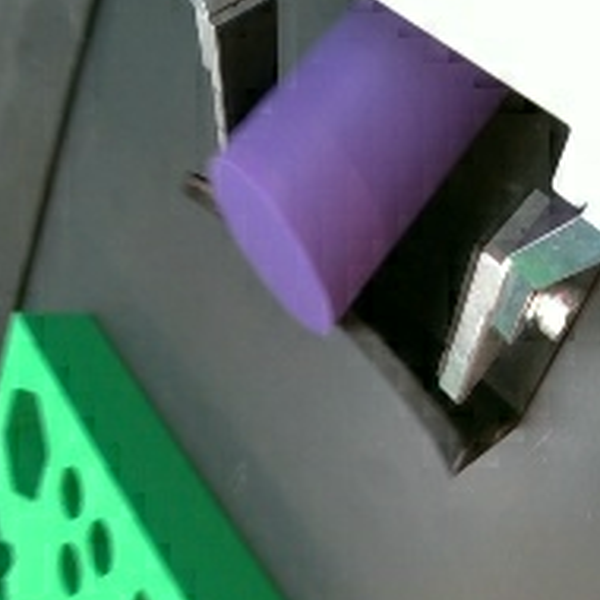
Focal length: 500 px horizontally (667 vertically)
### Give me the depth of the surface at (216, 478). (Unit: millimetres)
272 mm

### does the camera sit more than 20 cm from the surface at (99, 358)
Yes

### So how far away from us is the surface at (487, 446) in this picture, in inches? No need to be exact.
6 in

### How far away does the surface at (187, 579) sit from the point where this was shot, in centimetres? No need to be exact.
22 cm

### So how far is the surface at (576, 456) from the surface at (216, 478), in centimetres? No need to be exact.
18 cm

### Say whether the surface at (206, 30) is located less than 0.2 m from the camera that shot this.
Yes

